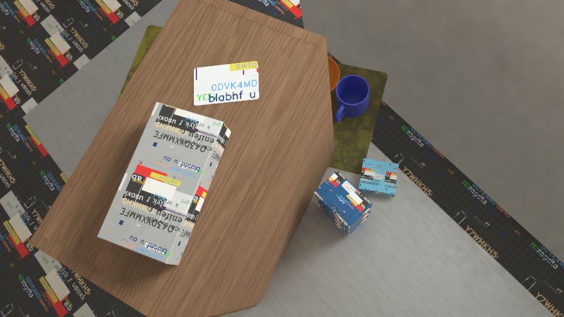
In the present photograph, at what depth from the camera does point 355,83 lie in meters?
1.04

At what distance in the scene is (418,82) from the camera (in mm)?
1440

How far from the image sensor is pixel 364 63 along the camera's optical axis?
168.8 centimetres

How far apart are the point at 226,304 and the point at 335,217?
29.4cm

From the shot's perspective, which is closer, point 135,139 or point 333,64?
point 135,139

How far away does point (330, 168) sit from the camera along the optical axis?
103.2 cm

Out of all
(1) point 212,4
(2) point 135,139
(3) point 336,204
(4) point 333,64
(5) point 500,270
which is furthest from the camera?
(4) point 333,64

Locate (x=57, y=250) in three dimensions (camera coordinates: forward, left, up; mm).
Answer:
(536, 276, -113)

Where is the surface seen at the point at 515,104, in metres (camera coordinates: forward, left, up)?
(1.102, -0.591, 0.136)

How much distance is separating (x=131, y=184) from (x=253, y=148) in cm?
14.8

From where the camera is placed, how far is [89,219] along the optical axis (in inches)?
21.31

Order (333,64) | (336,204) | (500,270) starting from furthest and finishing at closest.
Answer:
(333,64) → (500,270) → (336,204)

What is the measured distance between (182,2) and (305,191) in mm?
445

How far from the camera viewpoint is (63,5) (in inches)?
85.92

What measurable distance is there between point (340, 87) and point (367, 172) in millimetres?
212

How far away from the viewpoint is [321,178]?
1.02 metres

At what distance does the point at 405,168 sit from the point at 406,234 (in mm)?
796

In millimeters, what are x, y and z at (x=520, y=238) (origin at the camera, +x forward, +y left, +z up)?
(1595, -872, -291)

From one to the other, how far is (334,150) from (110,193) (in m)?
0.58

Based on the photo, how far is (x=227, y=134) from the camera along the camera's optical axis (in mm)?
537

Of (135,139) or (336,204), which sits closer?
(135,139)

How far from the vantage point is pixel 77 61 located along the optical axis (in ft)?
6.82
